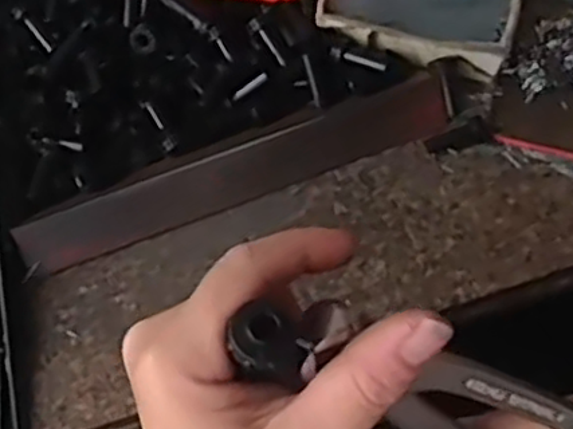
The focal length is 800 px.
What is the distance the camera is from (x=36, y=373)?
0.469 m

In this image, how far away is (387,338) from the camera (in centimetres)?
22.3

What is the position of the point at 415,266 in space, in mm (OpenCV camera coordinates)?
(79, 32, 502)

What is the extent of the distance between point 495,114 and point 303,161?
131 mm

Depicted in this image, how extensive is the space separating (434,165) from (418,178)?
15 mm

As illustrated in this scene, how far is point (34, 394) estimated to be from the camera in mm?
464

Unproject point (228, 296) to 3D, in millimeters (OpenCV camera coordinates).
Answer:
(-17, 24, 233)

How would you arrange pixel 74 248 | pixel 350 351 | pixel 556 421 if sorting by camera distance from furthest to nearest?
pixel 74 248, pixel 556 421, pixel 350 351

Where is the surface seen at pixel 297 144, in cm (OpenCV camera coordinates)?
(0.7, -4.6, 52.6)

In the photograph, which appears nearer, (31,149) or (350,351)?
(350,351)

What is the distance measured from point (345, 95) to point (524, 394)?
0.306m

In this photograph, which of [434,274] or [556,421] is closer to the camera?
[556,421]

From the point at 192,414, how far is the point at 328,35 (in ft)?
1.157

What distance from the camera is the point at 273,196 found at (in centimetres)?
52.3

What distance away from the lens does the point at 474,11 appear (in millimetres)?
561

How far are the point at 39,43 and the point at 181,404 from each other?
1.173 feet

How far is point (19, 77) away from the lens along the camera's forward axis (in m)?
0.510

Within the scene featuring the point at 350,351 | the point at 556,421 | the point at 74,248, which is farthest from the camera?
the point at 74,248

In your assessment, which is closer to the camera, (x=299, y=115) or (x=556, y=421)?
(x=556, y=421)

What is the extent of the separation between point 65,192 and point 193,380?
30.0 centimetres

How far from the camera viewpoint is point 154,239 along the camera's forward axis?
1.675ft

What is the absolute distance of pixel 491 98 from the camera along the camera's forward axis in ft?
1.782

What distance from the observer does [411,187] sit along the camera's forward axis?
1.721ft
